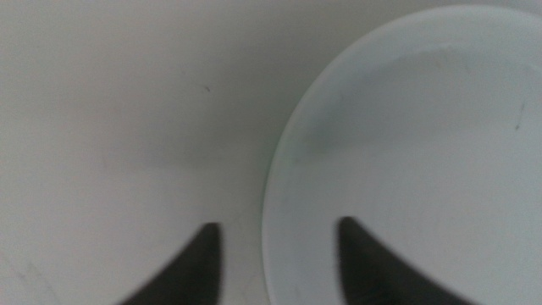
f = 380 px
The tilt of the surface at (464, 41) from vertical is 67°.
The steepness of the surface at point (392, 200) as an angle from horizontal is 3°.
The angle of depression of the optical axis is 81°.
